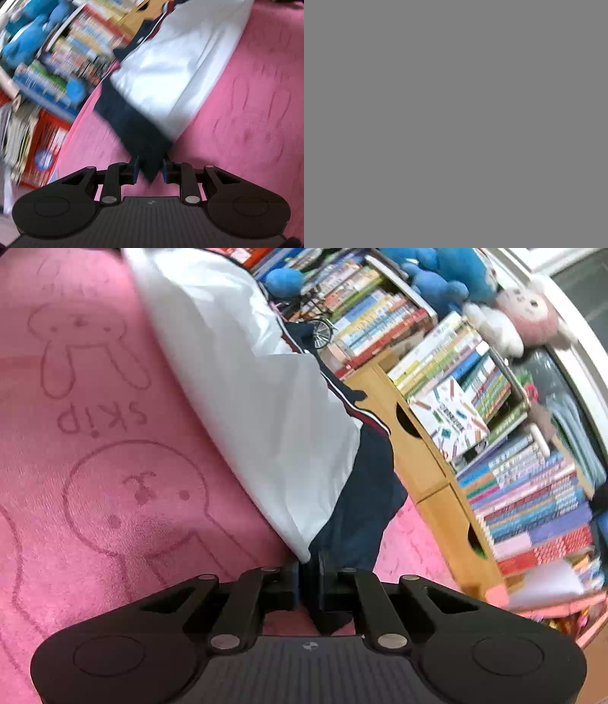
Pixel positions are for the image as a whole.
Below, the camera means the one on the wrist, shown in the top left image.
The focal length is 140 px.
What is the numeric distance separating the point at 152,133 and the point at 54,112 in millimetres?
383

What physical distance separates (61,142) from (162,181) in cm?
42.1

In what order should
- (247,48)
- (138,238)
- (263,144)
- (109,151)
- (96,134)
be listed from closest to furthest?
(138,238) → (263,144) → (247,48) → (109,151) → (96,134)

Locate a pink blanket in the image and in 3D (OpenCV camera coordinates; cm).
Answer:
[247,114], at (9.7, -1.0, 12.3)

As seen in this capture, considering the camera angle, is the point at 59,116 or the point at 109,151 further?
the point at 59,116

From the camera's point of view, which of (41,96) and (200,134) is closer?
(200,134)

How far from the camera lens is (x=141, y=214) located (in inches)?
2.02

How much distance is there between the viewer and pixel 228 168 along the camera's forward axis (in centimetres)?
11.5

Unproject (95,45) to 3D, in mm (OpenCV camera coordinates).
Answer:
(-197, -271, 411)

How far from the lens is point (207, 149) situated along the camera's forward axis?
5.41 inches

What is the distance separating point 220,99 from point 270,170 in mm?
97

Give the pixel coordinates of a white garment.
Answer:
(171, 66)

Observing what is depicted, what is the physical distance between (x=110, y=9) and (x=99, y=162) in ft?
1.696

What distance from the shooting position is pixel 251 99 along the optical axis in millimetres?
125

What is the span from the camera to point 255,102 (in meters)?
0.120

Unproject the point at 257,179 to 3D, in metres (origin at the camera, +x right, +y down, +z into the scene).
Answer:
(0.092, 0.048, 0.092)

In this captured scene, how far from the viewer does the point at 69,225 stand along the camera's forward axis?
39 millimetres

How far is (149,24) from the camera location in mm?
355

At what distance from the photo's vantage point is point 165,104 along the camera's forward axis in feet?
0.564
